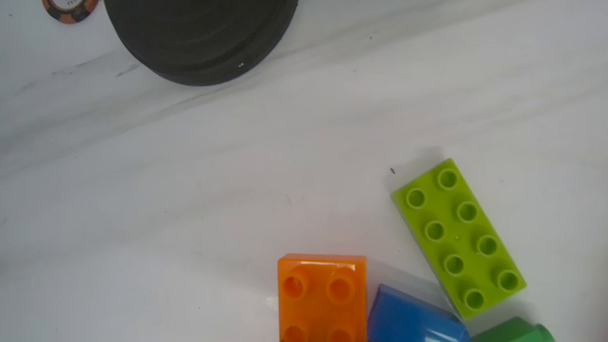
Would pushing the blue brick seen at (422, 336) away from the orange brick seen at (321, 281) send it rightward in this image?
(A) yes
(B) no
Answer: A
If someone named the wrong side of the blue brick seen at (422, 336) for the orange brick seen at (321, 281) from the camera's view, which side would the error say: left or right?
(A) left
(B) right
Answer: B
